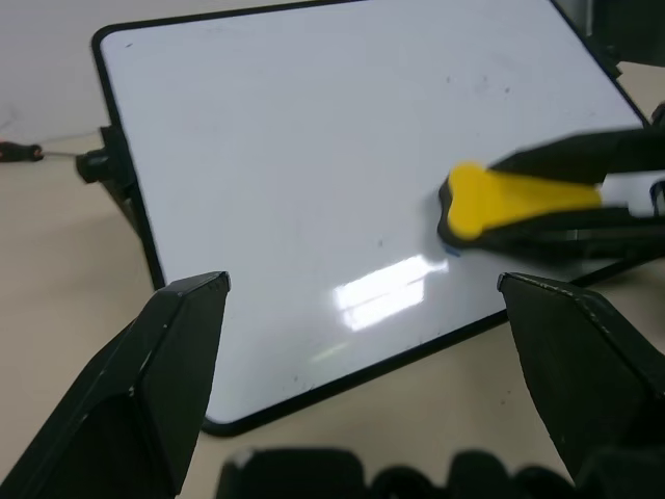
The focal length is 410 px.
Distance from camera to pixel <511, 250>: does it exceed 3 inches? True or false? true
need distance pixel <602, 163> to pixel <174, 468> approx. 186 millimeters
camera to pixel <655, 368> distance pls approx. 61 millimeters
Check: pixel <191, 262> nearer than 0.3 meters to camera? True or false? true
